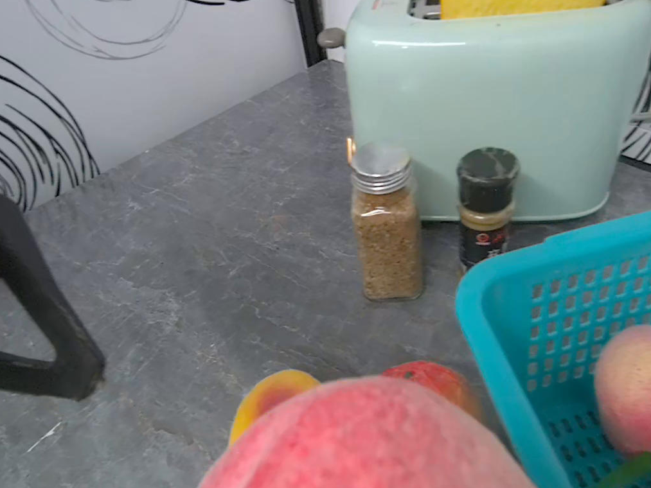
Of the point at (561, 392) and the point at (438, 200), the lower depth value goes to the point at (561, 392).
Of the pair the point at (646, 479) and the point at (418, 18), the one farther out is the point at (418, 18).
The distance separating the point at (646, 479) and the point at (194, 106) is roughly 70.9 centimeters.
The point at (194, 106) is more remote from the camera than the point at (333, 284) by 33.4 centimeters.
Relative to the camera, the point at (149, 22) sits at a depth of 64.9 centimeters.
